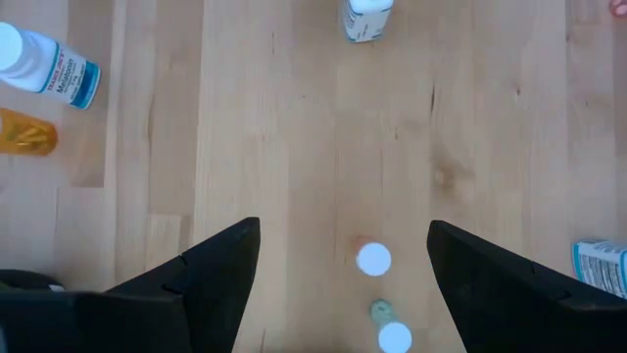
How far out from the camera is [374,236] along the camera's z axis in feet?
1.039

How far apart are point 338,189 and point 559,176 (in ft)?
0.738

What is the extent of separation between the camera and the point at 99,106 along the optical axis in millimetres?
324

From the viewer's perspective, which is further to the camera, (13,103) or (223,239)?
(13,103)

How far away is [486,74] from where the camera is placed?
12.72 inches

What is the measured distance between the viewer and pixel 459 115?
0.321m

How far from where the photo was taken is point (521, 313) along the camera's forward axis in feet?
0.209

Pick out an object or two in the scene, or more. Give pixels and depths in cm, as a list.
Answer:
- tiny white-capped bottle (373,259): 25.3 cm

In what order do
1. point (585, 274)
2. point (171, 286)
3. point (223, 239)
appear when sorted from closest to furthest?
point (171, 286) → point (223, 239) → point (585, 274)

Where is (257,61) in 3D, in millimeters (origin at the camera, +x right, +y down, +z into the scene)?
(-61, -122, 325)

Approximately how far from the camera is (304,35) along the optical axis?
326 millimetres

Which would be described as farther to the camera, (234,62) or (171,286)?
(234,62)

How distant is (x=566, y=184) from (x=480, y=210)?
92 millimetres

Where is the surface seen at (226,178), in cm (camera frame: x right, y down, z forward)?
(-9.0, -0.1, 32.0)

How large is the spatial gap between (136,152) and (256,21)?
0.599 feet

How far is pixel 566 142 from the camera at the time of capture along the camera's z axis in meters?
0.319

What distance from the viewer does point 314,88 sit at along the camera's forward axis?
12.74 inches

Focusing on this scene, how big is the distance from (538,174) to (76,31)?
1.632 ft
